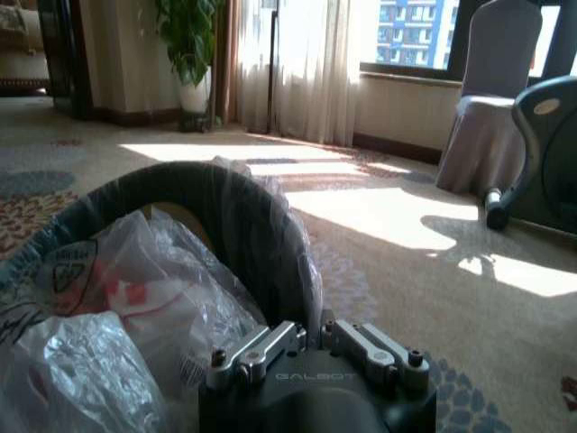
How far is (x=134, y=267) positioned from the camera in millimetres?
183

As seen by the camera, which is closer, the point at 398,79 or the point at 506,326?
the point at 506,326

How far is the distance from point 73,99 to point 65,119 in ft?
0.53

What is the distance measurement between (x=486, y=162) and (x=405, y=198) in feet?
1.81

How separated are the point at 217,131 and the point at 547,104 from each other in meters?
2.40

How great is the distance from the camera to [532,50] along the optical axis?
1.99 m

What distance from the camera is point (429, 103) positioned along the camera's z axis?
2394 millimetres

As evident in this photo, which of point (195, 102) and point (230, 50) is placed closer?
point (195, 102)

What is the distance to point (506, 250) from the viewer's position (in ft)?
4.11

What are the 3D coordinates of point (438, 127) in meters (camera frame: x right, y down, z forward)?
(1.200, -0.578, 2.396)

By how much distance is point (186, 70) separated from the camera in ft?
7.97

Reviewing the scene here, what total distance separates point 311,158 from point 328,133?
1.893 feet

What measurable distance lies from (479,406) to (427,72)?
7.811 feet

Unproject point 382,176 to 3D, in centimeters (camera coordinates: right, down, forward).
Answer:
(61.7, -23.2, 200.0)

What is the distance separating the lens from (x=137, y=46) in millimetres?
2605

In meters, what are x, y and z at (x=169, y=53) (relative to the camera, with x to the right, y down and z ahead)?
(-1.065, -1.089, 2.519)

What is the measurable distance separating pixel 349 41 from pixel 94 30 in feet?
7.38

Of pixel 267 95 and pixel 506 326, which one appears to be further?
pixel 267 95

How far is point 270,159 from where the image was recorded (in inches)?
83.02

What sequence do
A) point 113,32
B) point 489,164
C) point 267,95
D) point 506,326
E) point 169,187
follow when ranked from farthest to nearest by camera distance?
point 267,95 → point 113,32 → point 489,164 → point 506,326 → point 169,187

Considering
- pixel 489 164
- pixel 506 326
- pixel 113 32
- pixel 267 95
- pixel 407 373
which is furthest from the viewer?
pixel 267 95

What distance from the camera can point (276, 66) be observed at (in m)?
2.89

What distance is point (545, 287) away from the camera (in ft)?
3.42
